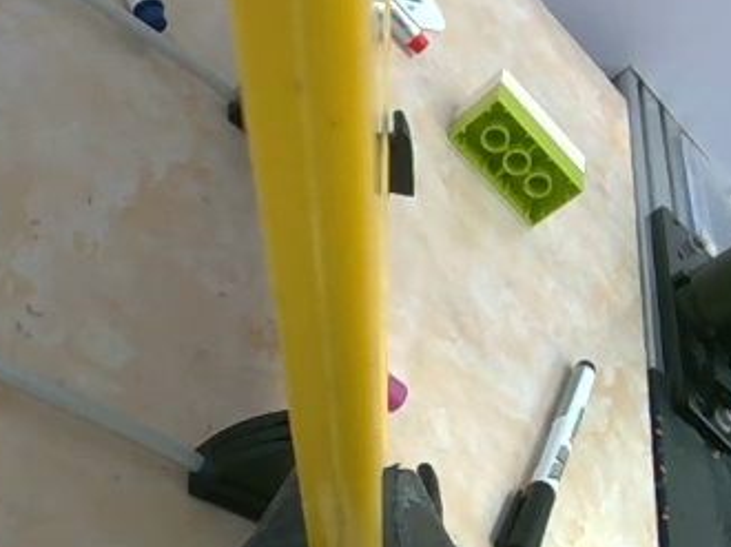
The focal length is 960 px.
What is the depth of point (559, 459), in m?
0.368
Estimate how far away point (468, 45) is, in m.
0.547
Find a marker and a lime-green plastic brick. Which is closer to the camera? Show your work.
Marker: pixel (530, 503), depth: about 33.8 cm
Lime-green plastic brick: pixel (512, 142), depth: about 46.6 cm
Depths: 33.8 < 46.6
Closer to the camera: marker
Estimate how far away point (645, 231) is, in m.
0.611
